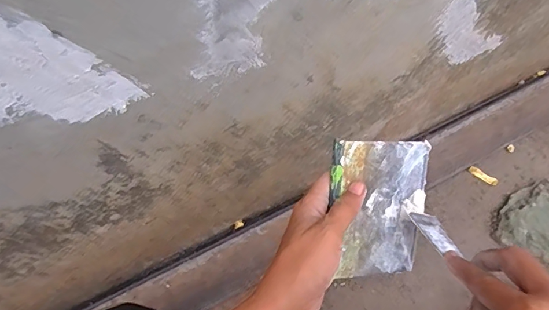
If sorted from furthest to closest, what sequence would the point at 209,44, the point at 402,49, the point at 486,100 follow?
the point at 486,100 → the point at 402,49 → the point at 209,44

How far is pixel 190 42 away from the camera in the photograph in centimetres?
25.2

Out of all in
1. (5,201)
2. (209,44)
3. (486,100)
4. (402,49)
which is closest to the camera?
(209,44)

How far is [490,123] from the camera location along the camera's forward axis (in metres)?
0.693

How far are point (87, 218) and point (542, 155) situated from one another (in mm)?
773

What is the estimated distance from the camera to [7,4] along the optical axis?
17.7 centimetres

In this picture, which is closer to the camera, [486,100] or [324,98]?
[324,98]

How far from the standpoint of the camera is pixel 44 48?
0.205 metres

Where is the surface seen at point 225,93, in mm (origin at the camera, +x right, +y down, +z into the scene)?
(-36, -46, 314)

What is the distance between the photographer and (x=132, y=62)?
242 mm

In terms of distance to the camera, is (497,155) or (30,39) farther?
(497,155)

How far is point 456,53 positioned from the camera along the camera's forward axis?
1.554 feet

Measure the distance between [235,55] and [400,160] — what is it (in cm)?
16.4

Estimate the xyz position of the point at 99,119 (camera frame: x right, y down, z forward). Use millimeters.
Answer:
(-113, -23, 271)

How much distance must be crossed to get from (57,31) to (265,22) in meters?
0.122

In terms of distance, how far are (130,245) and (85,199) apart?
0.157 meters

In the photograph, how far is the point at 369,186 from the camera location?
34.5 centimetres

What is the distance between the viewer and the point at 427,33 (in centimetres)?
39.6

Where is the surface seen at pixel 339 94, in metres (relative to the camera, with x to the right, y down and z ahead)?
(0.065, -0.060, 0.416)

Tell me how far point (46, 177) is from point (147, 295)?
33.4 cm

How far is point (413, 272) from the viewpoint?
0.674 m

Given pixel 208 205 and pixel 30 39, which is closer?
pixel 30 39

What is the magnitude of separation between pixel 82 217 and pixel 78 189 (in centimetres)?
5.3
